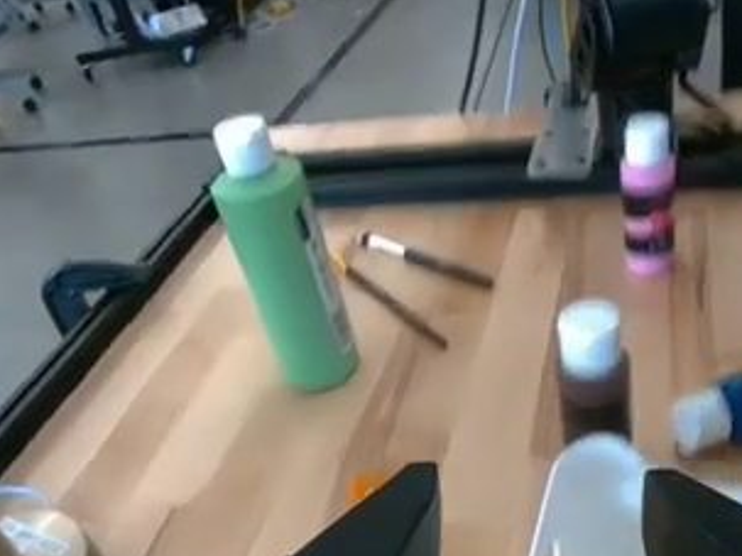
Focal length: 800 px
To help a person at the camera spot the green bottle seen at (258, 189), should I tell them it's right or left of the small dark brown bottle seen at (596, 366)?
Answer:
left
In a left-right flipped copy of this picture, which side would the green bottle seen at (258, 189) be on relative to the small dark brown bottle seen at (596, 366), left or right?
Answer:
right
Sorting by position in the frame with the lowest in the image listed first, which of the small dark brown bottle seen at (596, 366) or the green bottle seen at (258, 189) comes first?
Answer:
the small dark brown bottle
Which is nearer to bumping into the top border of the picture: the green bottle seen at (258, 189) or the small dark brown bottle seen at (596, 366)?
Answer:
the green bottle
